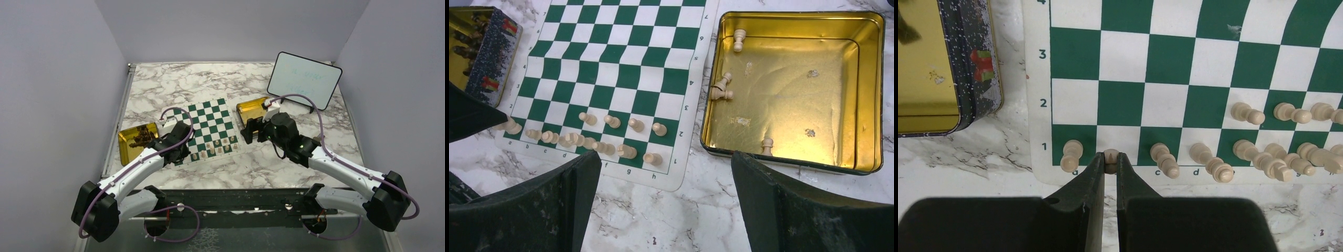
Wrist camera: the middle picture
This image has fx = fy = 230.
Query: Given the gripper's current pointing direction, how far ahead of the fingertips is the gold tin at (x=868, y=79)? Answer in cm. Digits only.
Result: 11.5
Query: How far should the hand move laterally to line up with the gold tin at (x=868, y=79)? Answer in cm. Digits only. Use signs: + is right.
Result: 21.8
